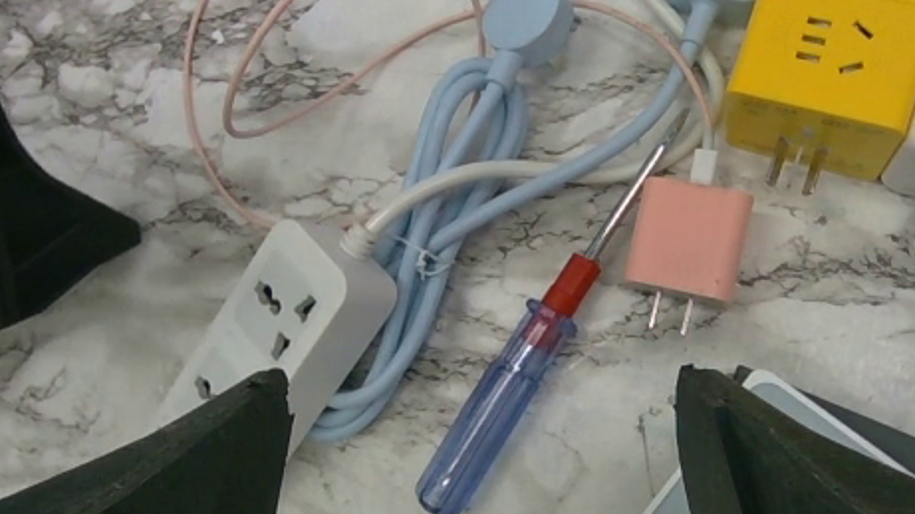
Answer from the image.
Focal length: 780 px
Suppose the photo is turned upside down. Does the white power strip at (304, 310) end up nearer the bottom than the blue screwdriver at (467, 451)?
Answer:
yes
To line up the gripper with the white power strip at (304, 310), which way, left or right, should the white power strip at (304, 310) be moved in the camera's view?
Answer:
right
If you edit the photo so the yellow cube socket at (842, 28) and the blue screwdriver at (467, 451) trade places, would the yellow cube socket at (842, 28) then be on the left or right of the blue screwdriver at (467, 451)?
Answer:
left
Someone meant to say 'the right one' of the blue screwdriver at (467, 451) and the white power strip at (304, 310), as the camera sees them, but said 'the left one' by mistake. Which did they intend, the blue screwdriver at (467, 451) or the white power strip at (304, 310)?
Answer:
the blue screwdriver
If something struck the yellow cube socket at (842, 28) on its left as seen in the photo, would the yellow cube socket at (842, 28) move toward the edge or the middle of the frame?
Answer:
the edge
